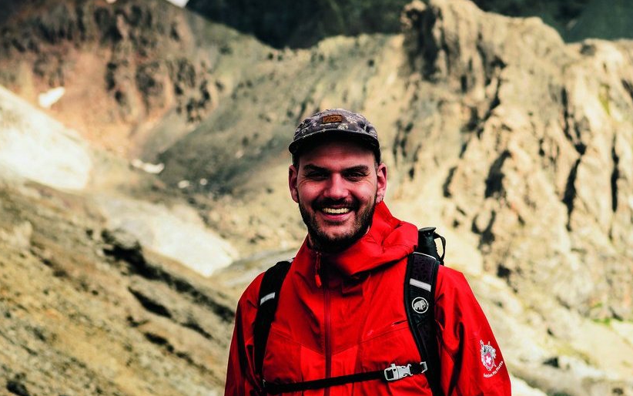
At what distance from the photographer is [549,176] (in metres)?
60.4

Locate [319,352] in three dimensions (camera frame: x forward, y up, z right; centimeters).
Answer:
(347, -71, 2)

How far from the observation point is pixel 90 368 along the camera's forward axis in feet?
44.3

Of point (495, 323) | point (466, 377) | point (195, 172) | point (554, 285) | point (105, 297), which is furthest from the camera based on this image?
point (195, 172)

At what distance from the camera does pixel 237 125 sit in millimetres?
77341

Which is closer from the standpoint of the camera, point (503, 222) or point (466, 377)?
point (466, 377)

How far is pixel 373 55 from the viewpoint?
77040 millimetres

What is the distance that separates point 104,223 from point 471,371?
4446 centimetres

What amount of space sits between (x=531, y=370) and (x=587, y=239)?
2561cm

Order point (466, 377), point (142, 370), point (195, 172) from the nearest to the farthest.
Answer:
point (466, 377)
point (142, 370)
point (195, 172)

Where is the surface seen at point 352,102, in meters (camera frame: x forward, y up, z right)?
(71.87, 9.00, 3.38)

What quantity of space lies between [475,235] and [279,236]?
14.9m

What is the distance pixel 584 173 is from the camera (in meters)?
60.0

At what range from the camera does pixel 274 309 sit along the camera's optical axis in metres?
3.74

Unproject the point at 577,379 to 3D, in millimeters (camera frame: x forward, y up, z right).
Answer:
(34777, -8274, 11922)

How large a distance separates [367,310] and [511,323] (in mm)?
43506

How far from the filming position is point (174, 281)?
2419cm

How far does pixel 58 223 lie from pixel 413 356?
2336cm

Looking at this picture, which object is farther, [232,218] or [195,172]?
[195,172]

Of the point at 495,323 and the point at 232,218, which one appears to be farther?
the point at 232,218

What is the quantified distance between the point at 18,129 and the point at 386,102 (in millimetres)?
32562

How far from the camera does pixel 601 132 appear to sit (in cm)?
6195

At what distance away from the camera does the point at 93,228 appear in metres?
26.7
